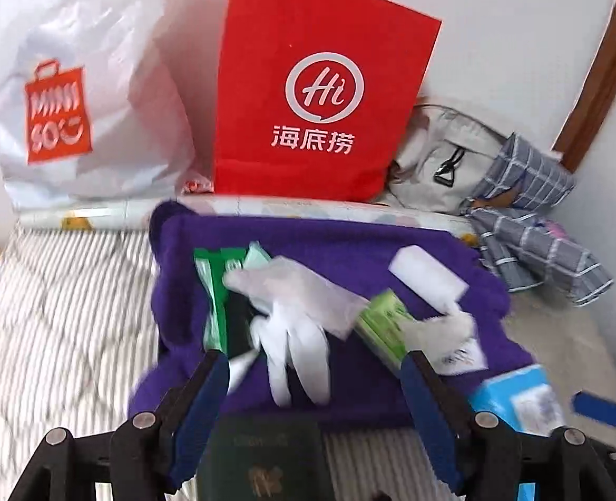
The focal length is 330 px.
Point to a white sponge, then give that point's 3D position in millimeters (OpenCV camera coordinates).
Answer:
(429, 273), at (128, 23, 326)

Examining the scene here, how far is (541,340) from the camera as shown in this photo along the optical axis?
1.151 feet

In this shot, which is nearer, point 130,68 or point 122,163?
point 130,68

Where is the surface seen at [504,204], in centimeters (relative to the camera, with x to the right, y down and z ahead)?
(30.1, -7.6, 43.2)

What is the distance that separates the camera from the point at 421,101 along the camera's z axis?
0.391m

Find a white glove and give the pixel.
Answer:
(294, 349)

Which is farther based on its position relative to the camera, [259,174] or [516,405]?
[259,174]

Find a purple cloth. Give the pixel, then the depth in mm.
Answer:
(321, 249), 352 mm

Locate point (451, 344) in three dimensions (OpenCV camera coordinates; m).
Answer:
(0.135, 0.086, 0.274)

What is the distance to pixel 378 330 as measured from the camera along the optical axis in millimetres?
273

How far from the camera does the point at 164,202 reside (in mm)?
289

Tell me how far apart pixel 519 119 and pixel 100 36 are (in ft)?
2.249

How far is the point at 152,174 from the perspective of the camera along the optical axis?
12.55 inches

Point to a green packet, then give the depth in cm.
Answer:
[384,323], 27.6 cm

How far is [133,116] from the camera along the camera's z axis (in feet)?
0.827

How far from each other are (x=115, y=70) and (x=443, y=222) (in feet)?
1.354

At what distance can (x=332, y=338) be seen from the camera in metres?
0.285

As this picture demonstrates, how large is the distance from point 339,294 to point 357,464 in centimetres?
14.4

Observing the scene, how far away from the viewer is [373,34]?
279mm

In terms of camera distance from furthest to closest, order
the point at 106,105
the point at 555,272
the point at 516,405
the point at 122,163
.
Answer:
the point at 555,272 > the point at 122,163 > the point at 106,105 > the point at 516,405

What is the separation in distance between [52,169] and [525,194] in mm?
630

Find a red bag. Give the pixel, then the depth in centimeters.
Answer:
(321,86), 31.5 centimeters

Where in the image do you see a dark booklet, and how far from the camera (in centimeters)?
(268, 481), 14.4 centimeters
